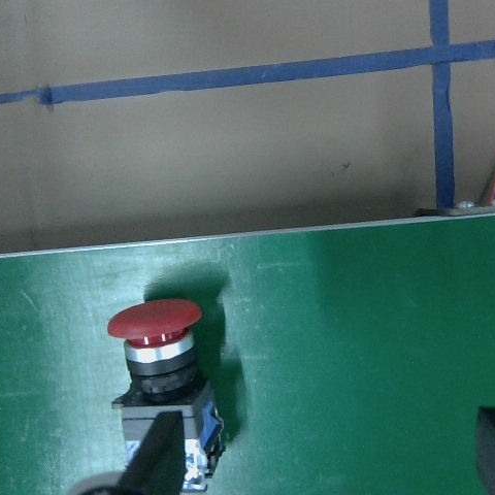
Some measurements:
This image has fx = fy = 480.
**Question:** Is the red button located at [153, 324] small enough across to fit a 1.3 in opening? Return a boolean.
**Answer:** true

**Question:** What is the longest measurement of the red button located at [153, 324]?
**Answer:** 0.039 m

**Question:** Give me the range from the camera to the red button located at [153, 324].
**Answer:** 0.200 m

